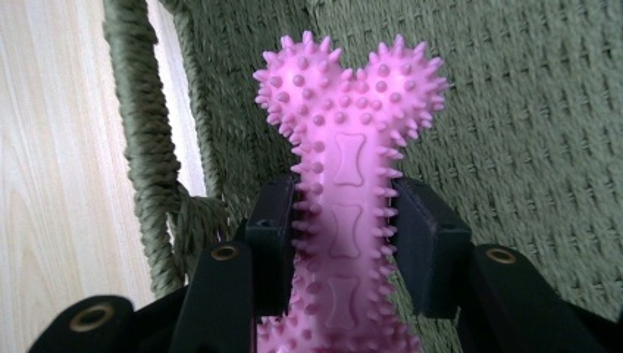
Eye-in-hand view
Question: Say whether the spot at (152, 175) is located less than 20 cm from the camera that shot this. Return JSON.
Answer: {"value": true}

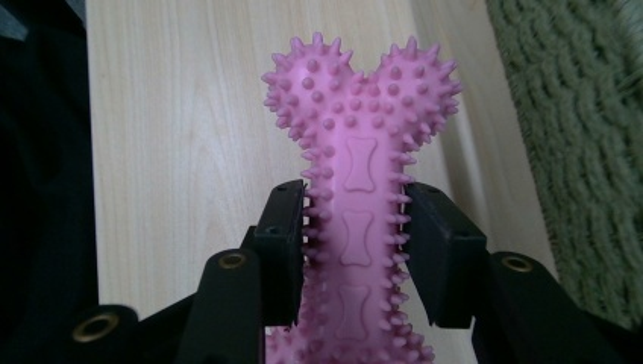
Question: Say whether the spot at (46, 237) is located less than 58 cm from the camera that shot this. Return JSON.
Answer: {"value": true}

